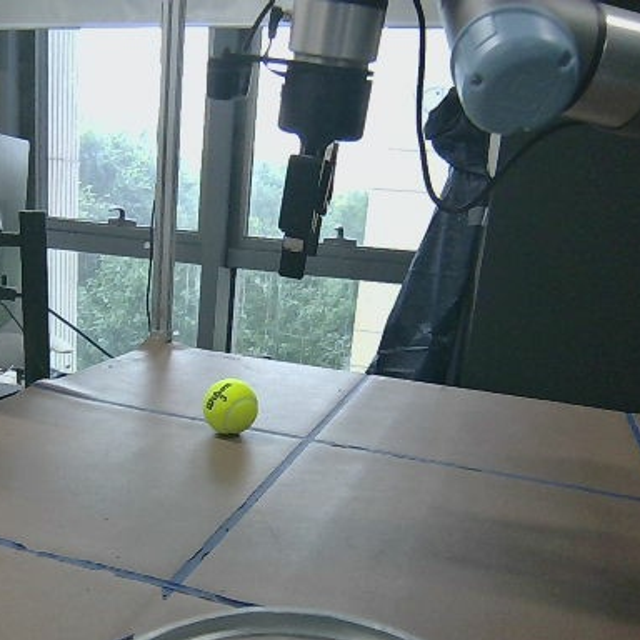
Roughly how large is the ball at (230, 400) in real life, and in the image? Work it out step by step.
Physical span ~ 6.6 cm
Edge pixels: (230, 379), (230, 434)
Span in pixels = 434 - 379 = 55 px
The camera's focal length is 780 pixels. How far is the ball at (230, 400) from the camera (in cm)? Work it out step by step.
Depth = focal length * physical span / span in pixels = 780 * 6.6 / 55 = 93.6 cm
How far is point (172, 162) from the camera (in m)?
1.325
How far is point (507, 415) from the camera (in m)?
1.123
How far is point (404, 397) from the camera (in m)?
1.179
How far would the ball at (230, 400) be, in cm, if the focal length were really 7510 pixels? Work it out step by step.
Depth = focal length * physical span / span in pixels = 7510 * 6.6 / 55 = 901.2 cm
